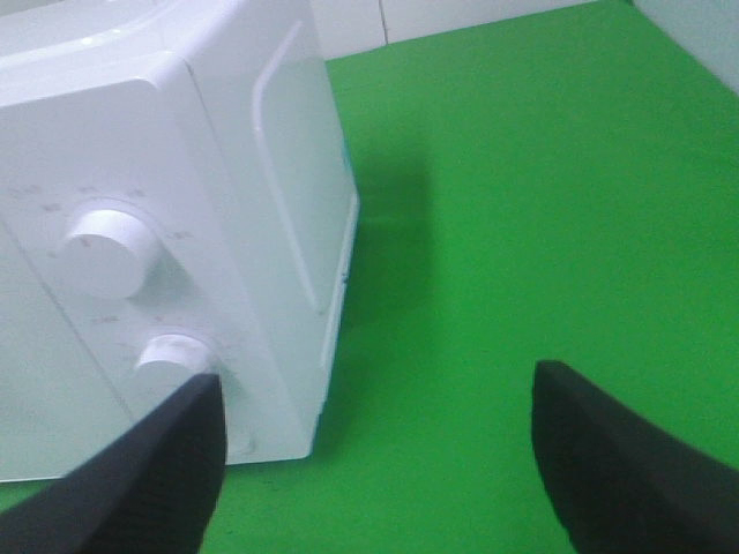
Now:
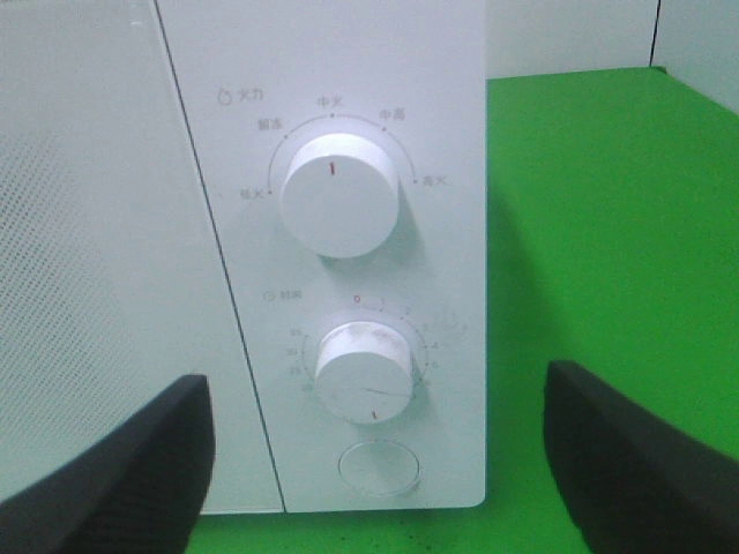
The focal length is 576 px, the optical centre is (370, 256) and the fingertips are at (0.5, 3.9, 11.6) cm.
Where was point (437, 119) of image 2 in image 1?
[167, 194]
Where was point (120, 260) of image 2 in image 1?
out of view
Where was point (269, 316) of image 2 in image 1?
[101, 335]
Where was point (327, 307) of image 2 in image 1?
[140, 326]
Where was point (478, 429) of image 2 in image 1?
[284, 403]
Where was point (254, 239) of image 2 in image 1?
[70, 284]
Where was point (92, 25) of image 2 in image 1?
out of view
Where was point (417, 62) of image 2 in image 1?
[138, 158]
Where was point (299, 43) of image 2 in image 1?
[52, 154]
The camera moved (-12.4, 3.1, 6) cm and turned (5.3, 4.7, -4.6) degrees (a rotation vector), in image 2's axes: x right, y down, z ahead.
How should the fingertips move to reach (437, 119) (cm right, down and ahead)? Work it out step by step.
Match in image 1: (167, 194)
Lens distortion: small
Without the rotation = (167, 194) rotated by (-5.3, -4.7, 4.6) degrees = (118, 228)
Parallax in x = 118 - 437 = -319 px
Pixels from centre = 118 - 370 = -252 px
Depth = (focal length * move right - pixels from centre * move ahead) / parallax = (576 * (-12.4) - (-252) * 6) / (-319) = (-7142.4 - (-1512)) / (-319) = -5630.4 / (-319) = 17.7 cm
Right of the camera = (x - centre x) * depth / focal length = (437 - 370) * 17.7 / 576 = 2.1 cm
Down from the camera = (y - centre y) * depth / focal length = (119 - 256) * 17.7 / 576 = -4.2 cm
From the fingertips = (right, down, depth) - fingertips = (2.1, -4.2, 17.7) - (0.5, 3.9, 11.6) = (1.6, -8.1, 6.1) cm
Between the fingers? no
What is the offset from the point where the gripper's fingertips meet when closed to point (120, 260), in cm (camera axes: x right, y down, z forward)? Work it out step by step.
Match in image 1: out of view, so can't triangulate
Estimated depth ≈ 20.5 cm
Right of the camera = (x - centre x) * depth / focal length = (120 - 370) * 20.5 / 576 = -8.9 cm
Down from the camera = (y - centre y) * depth / focal length = (260 - 256) * 20.5 / 576 = 0.1 cm
From the fingertips = (right, down, depth) - fingertips = (-8.9, 0.1, 20.5) - (0.5, 3.9, 11.6) = (-9.4, -3.8, 8.9) cm
Between the fingers? no
